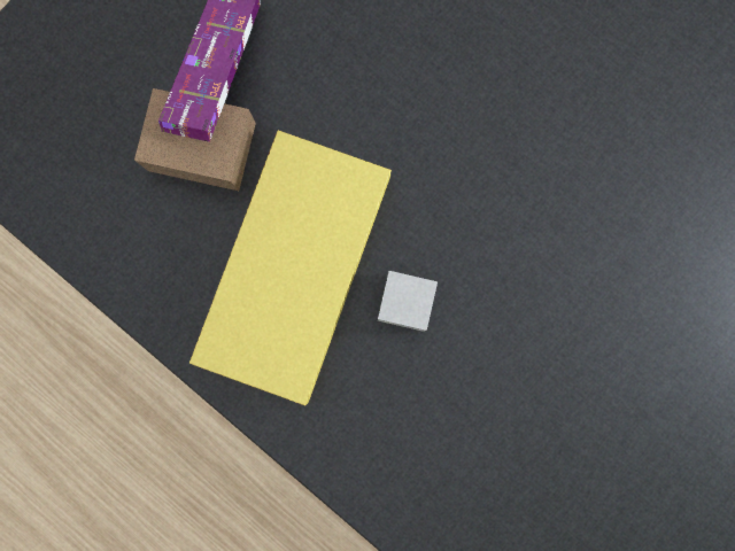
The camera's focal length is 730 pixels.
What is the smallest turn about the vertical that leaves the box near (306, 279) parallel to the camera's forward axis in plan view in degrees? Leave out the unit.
20
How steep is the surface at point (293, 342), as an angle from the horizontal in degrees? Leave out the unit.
0
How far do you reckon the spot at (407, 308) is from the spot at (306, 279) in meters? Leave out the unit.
0.093
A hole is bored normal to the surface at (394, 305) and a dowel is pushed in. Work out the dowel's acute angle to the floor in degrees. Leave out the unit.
90
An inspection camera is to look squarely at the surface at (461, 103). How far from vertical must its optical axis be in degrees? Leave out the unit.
0
